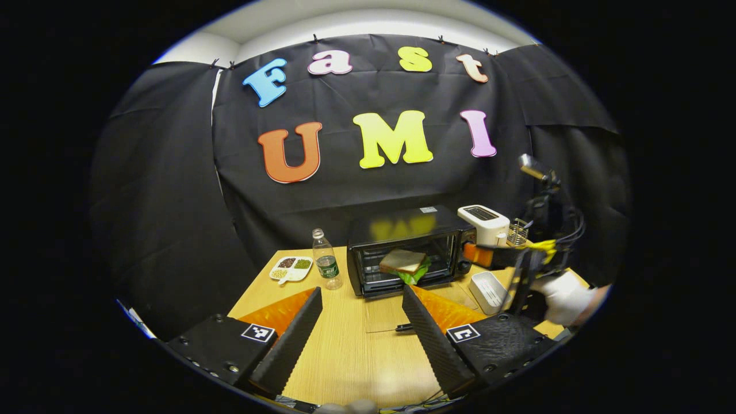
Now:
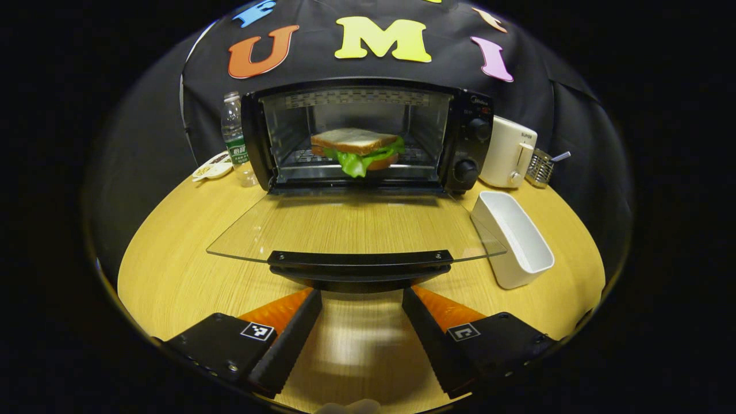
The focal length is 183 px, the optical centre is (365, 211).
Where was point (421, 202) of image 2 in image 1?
[442, 286]
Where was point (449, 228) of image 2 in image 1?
[459, 297]
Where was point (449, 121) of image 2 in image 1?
[453, 248]
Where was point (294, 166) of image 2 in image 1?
[372, 280]
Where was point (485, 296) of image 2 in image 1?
hidden
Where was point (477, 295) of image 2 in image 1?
hidden
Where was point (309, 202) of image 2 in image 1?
[384, 297]
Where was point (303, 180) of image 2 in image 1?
[379, 287]
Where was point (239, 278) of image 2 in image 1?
[365, 341]
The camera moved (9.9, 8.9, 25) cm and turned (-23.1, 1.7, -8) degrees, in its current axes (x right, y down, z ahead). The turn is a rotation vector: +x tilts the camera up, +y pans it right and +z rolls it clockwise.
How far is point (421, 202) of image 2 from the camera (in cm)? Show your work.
Same point in image 1: (442, 286)
Lens distortion: too large to triangulate
Depth ≈ 26.2 cm
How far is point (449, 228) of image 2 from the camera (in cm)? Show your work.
Same point in image 1: (459, 297)
Lens distortion: too large to triangulate
Depth ≈ 22.0 cm
